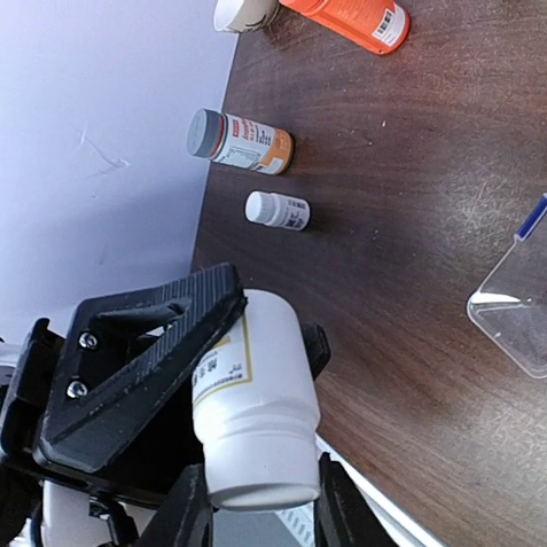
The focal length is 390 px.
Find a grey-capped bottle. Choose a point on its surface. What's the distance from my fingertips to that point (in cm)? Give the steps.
Where the fingertips would meet: at (263, 480), depth ~ 9.2 cm
Grey-capped bottle: at (240, 140), depth ~ 38.2 cm
Ahead = object depth - fingertip depth = 38.2 - 9.2 = 29.0 cm
Right of the fingertips ~ -1.9 cm
Down from the fingertips ~ -18.9 cm
Straight-line distance = sqrt(ahead**2 + right**2 + down**2) = sqrt(29.0**2 + (-1.9)**2 + (-18.9)**2) = 34.7 cm
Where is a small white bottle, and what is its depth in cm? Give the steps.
Position in the image: (278, 210)
Edges: (245, 204), (310, 217)
Apparent size = sqrt((310 - 245)**2 + (217 - 204)**2) = 66 px
Actual size ~ 6.6 cm
Distance from the camera = focal length * actual size / apparent size = 390 * 6.6 / 66 = 39.0 cm
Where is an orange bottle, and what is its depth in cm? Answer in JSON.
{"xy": [349, 17], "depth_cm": 25.7}
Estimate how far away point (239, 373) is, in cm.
9.2
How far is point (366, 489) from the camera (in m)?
0.286
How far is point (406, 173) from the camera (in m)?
0.283
